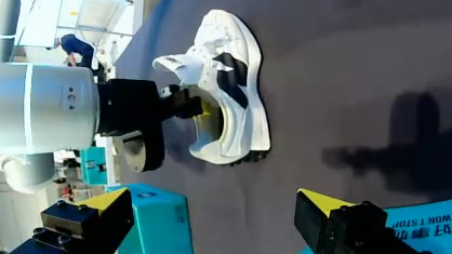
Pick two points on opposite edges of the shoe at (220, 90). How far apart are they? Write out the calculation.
Real size ≈ 21.5 cm
Opposite edges: (197, 34), (247, 154)
Apparent size = √((247 - 197)² + (154 - 34)²) = 130 px
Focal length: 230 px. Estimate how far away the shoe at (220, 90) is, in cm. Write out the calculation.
Distance = focal length · real size / apparent size = 230 · 21.5 / 130 = 38.0 cm
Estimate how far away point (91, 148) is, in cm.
149.2
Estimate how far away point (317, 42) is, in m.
0.302
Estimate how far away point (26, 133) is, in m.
0.161
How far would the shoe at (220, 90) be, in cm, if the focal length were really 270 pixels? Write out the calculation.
Distance = focal length · real size / apparent size = 270 · 21.5 / 130 = 44.7 cm
